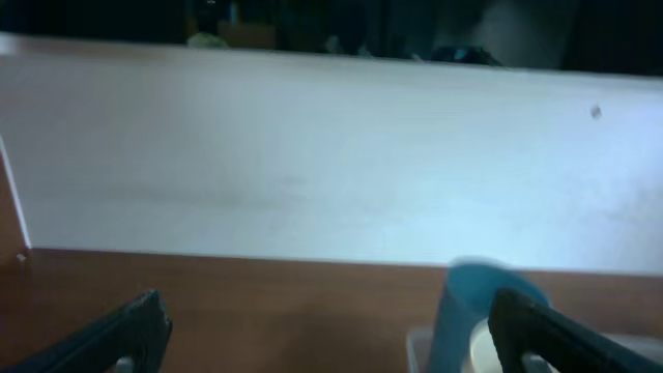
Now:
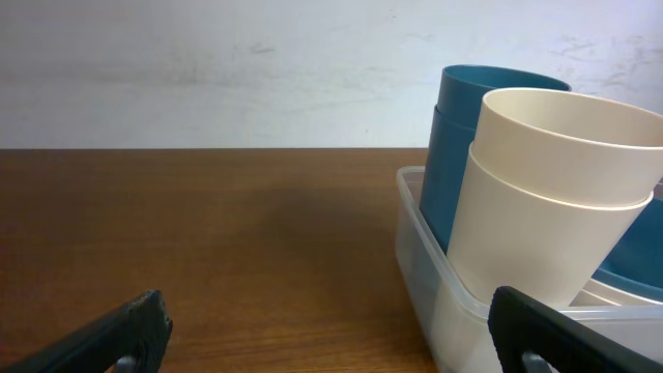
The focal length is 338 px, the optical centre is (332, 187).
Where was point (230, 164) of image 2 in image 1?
[262, 278]
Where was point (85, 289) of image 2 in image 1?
out of view
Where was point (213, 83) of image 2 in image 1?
[255, 205]
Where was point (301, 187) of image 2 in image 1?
[325, 311]
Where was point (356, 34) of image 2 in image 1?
[381, 171]
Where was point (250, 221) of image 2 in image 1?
[277, 351]
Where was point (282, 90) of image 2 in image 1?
[313, 213]
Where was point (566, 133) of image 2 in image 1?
hidden
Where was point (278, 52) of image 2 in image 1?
[312, 183]
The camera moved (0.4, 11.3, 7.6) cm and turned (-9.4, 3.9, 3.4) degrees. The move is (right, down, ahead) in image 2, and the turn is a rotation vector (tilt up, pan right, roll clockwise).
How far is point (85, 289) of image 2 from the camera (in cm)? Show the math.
Same point in image 1: out of view, so can't triangulate
Depth ≈ 31.3 cm
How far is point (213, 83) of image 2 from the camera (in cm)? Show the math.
Same point in image 1: (255, 205)
Lens distortion: small
With the camera's turn undone = (255, 205) rotated by (9.4, -3.9, -3.4) degrees = (230, 155)
Parallax in y = 155 − 83 = 72 px
Pixels from centre = 155 − 187 = -32 px
Depth = (focal length × move down − pixels from centre × move ahead) / parallax = (338 × 11.3 − (-32) × 7.6) / 72 = (3819.4 − (-243.2)) / 72 = 4062.6 / 72 = 56.4 cm
